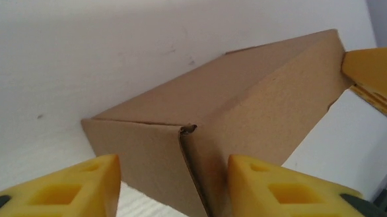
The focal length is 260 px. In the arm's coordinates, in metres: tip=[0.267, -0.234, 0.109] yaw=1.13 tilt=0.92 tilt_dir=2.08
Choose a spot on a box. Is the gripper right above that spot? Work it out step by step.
Box: pixel (242, 103)
Going straight down, the gripper lands at: (178, 166)
Offset right in the image ≈ 0.024 m
Offset up in the image ≈ 0.022 m
Image right, in the arm's axes = (cos(yaw), sin(yaw)) = (cos(1.13), sin(1.13)) = (0.427, 0.904)
Image up, in the arm's axes = (-sin(yaw), cos(yaw)) = (-0.904, 0.427)
Move = offset right × image right + offset up × image up = 0.024 × (0.427, 0.904) + 0.022 × (-0.904, 0.427) = (-0.010, 0.031) m
New position = tip + move = (0.267, -0.234) + (-0.010, 0.031) = (0.257, -0.203) m
Distance to move = √((-0.010)² + 0.031²) = 0.033 m
Lined up (within 0.02 m)? 0.033 ≥ 0.02, so no
